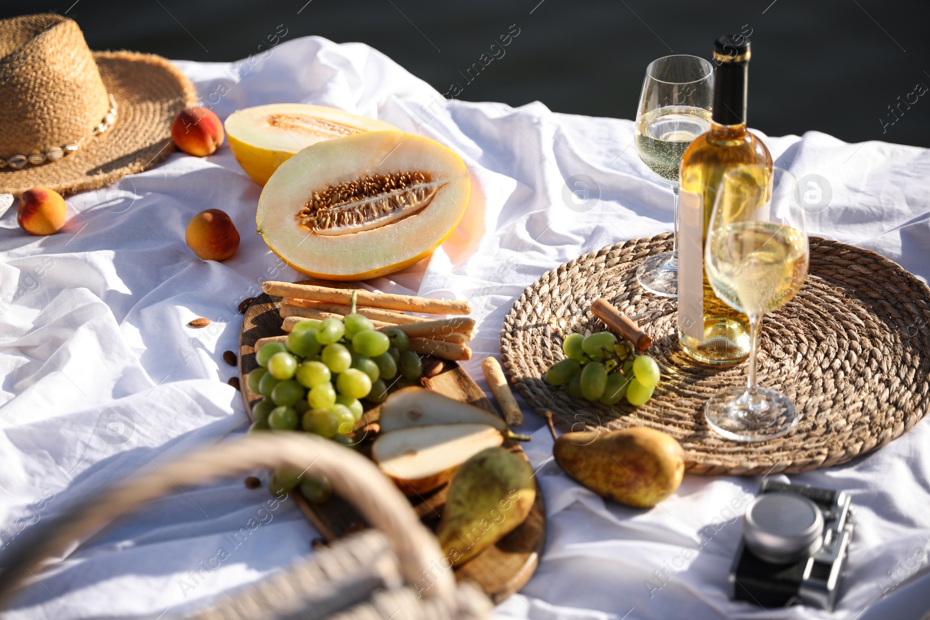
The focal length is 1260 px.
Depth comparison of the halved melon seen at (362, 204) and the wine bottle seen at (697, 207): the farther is the halved melon.
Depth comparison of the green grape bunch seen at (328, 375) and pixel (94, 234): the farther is pixel (94, 234).
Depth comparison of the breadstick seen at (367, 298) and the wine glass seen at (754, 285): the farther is the breadstick.
